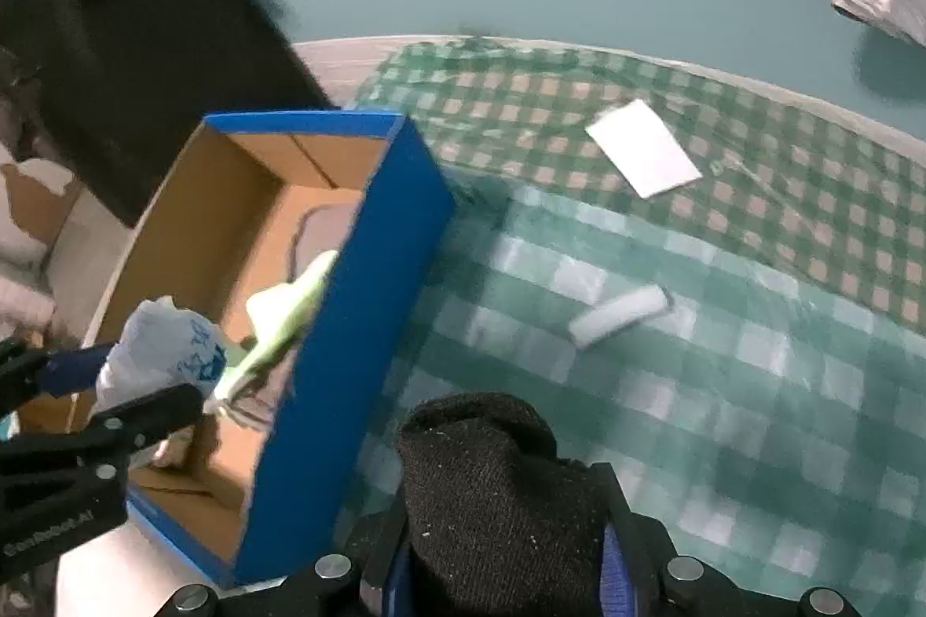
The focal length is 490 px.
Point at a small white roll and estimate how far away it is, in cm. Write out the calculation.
Location: (645, 302)
Opposite edges: (570, 336), (665, 293)
Size in pixels = √((665 - 570)² + (336 - 293)²) = 104 px
Physical size ≈ 7.0 cm
Depth = focal length × physical size / size in pixels = 490 × 7.0 / 104 = 33.0 cm
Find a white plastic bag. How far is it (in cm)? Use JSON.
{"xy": [169, 345], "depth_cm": 15.5}
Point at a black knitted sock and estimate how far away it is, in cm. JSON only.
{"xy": [505, 521], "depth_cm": 8.8}
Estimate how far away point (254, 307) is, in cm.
35.0
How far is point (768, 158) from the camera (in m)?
0.67
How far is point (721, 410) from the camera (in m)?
0.29
